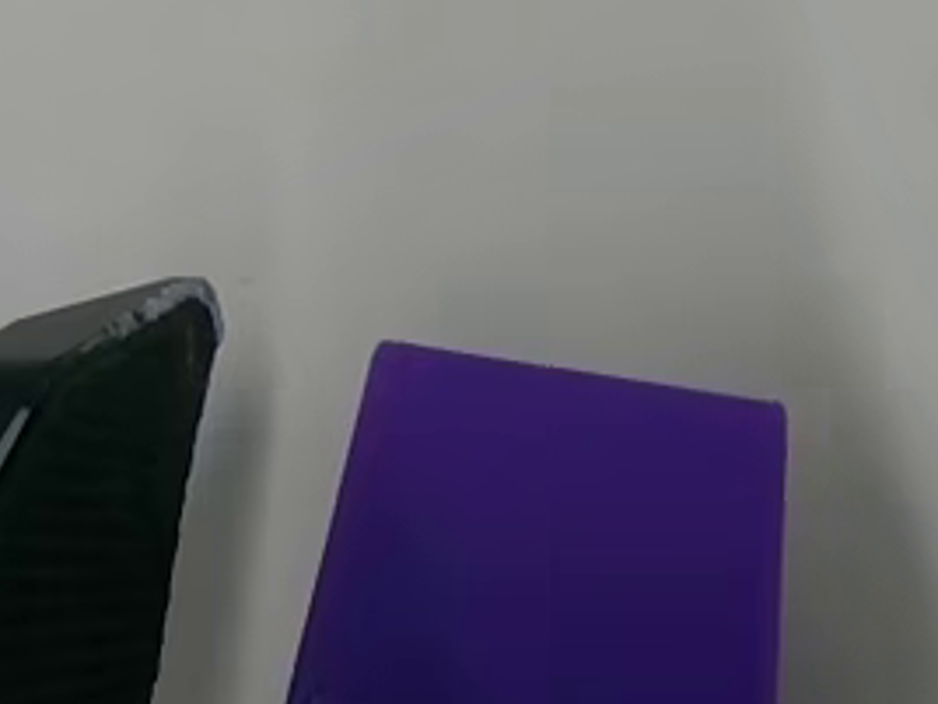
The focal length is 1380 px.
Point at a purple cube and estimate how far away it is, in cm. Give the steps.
Pixel: (544, 625)
Opposite edges: (313, 597), (780, 671)
Apparent span = √((780 − 313)² + (671 − 597)²) = 473 px
Actual span ≈ 3.0 cm
Distance = focal length × actual span ÷ apparent span = 1380 × 3.0 ÷ 473 = 8.8 cm
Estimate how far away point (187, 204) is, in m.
0.149
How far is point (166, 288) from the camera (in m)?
0.095
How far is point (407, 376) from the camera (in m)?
0.098
